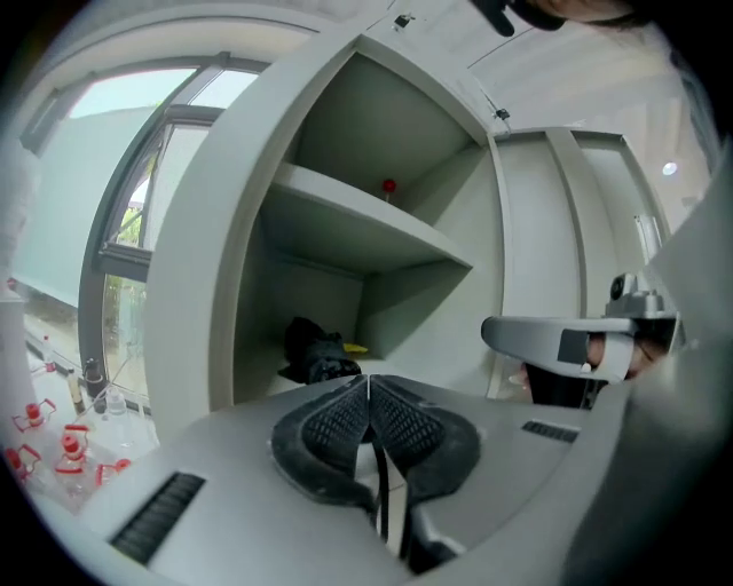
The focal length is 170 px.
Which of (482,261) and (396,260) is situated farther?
(396,260)

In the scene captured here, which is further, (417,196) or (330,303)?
(330,303)

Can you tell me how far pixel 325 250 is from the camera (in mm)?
310

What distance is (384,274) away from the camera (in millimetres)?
439

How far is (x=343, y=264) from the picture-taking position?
16.69 inches

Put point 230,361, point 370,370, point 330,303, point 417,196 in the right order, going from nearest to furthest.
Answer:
point 230,361
point 370,370
point 417,196
point 330,303

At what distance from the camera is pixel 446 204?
29.5cm

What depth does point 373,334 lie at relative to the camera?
16.91 inches

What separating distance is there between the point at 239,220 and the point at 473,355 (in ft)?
0.89

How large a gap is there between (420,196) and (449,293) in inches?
9.80

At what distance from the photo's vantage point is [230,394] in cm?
6.6

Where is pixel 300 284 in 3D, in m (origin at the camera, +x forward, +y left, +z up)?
(0.435, 0.174, 0.020)

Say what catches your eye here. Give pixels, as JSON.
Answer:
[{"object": "black umbrella", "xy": [318, 353]}, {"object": "locker", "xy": [194, 299]}]

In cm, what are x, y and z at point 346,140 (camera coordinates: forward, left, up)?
(29.1, 4.3, 31.9)

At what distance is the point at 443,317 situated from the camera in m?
0.26

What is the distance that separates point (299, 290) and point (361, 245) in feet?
0.82

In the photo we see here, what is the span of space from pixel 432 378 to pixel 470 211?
282 mm

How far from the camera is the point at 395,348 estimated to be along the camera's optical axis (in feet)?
1.15
